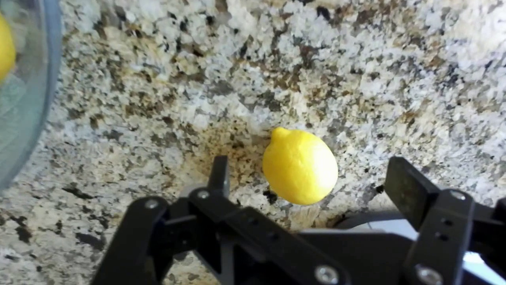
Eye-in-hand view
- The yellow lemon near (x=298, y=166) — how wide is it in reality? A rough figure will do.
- 6 cm
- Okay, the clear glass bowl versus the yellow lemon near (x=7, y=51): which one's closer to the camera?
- the yellow lemon
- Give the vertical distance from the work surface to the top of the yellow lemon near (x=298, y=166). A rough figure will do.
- 6 cm
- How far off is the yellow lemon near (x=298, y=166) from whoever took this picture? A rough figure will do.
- 22 cm
